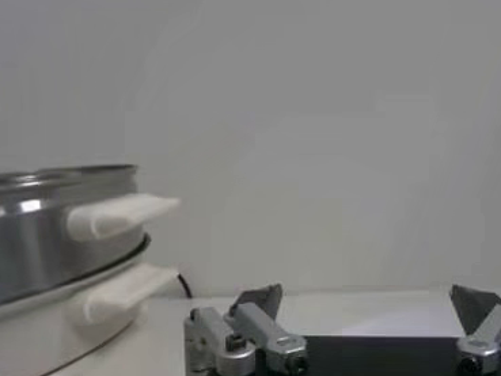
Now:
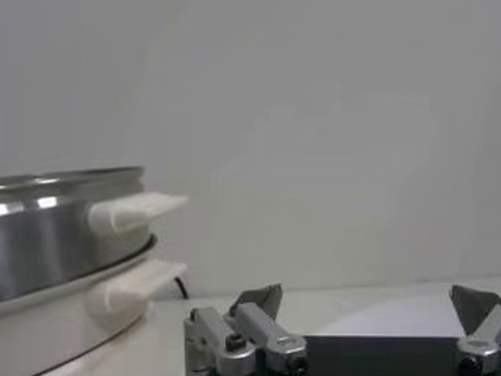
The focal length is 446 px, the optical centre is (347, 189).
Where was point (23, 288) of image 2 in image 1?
[3, 296]
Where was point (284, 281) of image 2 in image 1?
[284, 283]
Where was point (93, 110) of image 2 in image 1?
[100, 104]
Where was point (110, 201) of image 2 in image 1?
[93, 205]
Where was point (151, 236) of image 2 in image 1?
[144, 238]
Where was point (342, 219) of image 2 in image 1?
[351, 221]
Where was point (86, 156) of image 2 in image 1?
[93, 151]
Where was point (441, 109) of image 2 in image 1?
[457, 108]
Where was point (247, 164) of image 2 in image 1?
[254, 163]
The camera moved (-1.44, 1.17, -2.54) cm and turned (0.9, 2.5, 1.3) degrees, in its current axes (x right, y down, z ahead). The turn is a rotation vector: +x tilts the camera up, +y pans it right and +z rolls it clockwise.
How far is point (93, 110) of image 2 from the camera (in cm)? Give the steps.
Same point in image 1: (100, 104)
Lens distortion: small
With the camera's turn undone = (100, 104) rotated by (-0.9, -2.5, -1.3) degrees = (73, 115)
Shift in x = 73 - 93 = -20 px
Pixels from centre = 73 - 347 = -274 px
Depth = (focal length * move right - pixels from centre * move ahead) / shift = (446 * (-1.44) - (-274) * (-2.54)) / (-20) = (-642.24 - 695.96) / (-20) = -1338.2 / (-20) = 66.9 cm
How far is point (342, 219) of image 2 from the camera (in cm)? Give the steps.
Same point in image 1: (351, 221)
Lens distortion: small
With the camera's turn undone = (351, 221) rotated by (-0.9, -2.5, -1.3) degrees = (332, 228)
Shift in x = 332 - 342 = -10 px
Pixels from centre = 332 - 347 = -15 px
Depth = (focal length * move right - pixels from centre * move ahead) / shift = (446 * (-1.44) - (-15) * (-2.54)) / (-10) = (-642.24 - 38.1) / (-10) = -680.34 / (-10) = 68.0 cm
